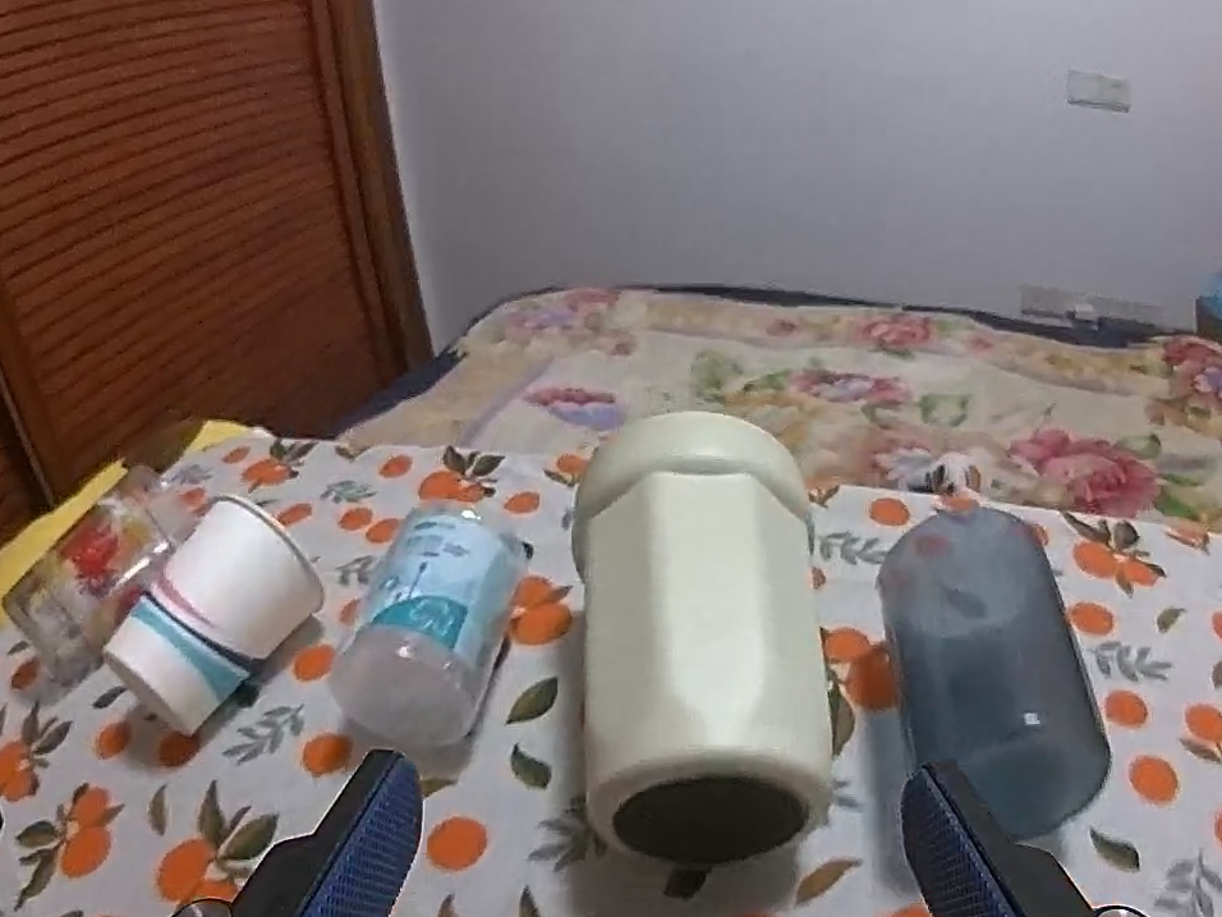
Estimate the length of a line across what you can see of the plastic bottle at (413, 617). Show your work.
True size ≈ 5.0 cm
Endpoints: (366, 597), (496, 653)
Apparent size = √((496 - 366)² + (653 - 597)²) = 142 px
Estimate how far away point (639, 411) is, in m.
1.05
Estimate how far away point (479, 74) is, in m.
1.90
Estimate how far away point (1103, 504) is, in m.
0.83
